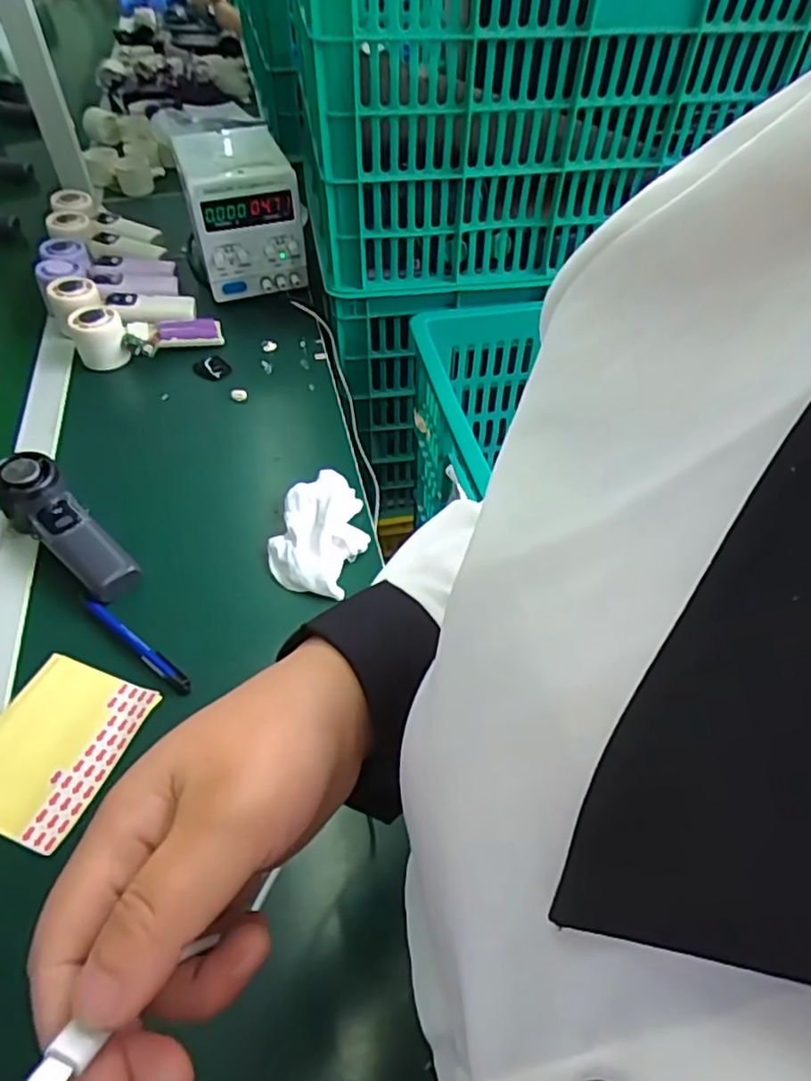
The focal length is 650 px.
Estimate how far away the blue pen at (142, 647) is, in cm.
50.8
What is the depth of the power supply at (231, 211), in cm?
84.5
